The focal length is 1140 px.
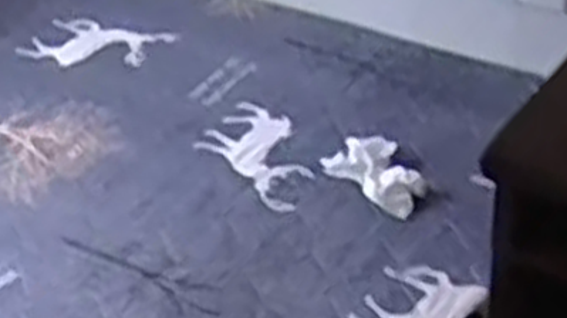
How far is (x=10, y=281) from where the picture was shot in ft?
5.721

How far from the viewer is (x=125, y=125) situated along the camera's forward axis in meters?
2.068

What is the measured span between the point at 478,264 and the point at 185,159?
585mm

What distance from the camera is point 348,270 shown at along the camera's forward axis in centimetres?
173.0

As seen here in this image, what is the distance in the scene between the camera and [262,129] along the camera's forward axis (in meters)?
2.022

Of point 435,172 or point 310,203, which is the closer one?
point 310,203

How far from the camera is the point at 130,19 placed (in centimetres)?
236.9

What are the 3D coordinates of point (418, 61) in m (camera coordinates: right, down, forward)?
(0.254, -0.184, 2.135)

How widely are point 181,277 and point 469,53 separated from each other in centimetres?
79.4

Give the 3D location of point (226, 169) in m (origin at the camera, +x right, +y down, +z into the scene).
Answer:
(-0.096, 0.018, 1.956)

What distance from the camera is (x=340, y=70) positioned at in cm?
220.7

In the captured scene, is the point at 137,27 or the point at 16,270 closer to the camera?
the point at 16,270

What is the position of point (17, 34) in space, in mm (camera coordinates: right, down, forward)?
(-532, -250, 2340)

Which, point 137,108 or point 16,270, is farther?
point 137,108

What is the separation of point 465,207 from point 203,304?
44.2 cm

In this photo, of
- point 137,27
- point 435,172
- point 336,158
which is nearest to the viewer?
point 336,158

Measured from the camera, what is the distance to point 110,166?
197.0 cm

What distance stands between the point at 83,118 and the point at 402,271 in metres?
0.700

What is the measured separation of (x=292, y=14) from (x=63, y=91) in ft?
1.660

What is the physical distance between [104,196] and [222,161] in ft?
0.687

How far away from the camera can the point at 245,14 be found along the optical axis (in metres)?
2.381

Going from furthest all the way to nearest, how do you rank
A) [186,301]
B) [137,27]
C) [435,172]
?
1. [137,27]
2. [435,172]
3. [186,301]

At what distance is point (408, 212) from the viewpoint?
1.806 metres
